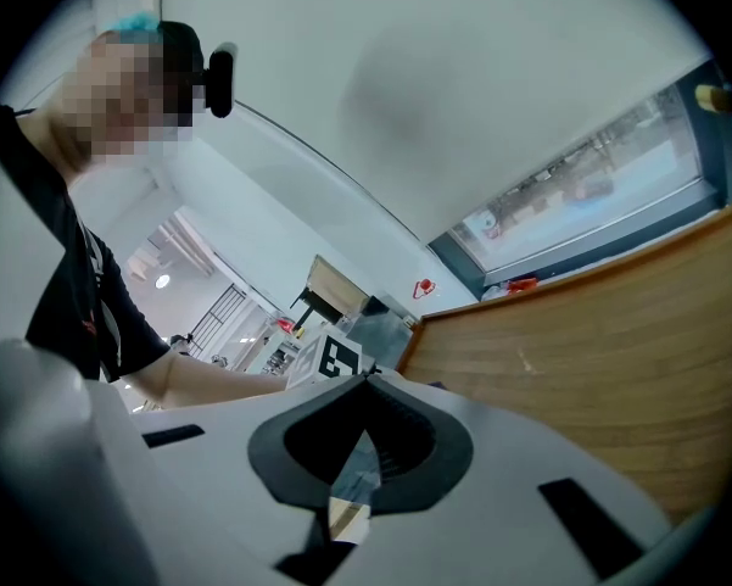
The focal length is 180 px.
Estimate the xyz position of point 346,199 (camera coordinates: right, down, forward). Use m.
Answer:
(-0.063, -0.298, 0.545)

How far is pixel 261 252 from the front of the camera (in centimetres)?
95.3

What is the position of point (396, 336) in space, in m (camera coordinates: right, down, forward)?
(0.084, 0.122, 0.502)

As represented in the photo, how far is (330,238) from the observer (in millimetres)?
497

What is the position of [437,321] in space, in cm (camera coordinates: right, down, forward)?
(17.2, 6.8, 42.3)

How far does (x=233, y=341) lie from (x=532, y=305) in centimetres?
783.1

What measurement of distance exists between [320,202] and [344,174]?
0.453 ft

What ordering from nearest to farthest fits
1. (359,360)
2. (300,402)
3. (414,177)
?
(300,402), (359,360), (414,177)

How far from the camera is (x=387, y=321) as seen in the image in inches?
19.78

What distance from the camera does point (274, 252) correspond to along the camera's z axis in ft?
2.686

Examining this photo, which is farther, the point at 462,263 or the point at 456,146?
the point at 462,263

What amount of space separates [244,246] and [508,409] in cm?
143.7

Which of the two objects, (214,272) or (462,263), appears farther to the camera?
(214,272)

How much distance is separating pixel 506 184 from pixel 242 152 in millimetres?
750

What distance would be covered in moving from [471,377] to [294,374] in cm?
25.9

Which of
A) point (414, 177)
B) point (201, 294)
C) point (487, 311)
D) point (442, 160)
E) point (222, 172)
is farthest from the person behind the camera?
point (201, 294)

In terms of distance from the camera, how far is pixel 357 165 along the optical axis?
1.596 feet

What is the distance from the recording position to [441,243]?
63.2cm

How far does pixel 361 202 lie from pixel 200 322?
25.371ft

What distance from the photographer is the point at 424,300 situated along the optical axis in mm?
539

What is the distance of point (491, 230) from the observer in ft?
2.582

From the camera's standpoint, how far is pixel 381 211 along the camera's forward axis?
580 mm

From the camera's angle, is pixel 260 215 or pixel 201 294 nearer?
pixel 260 215
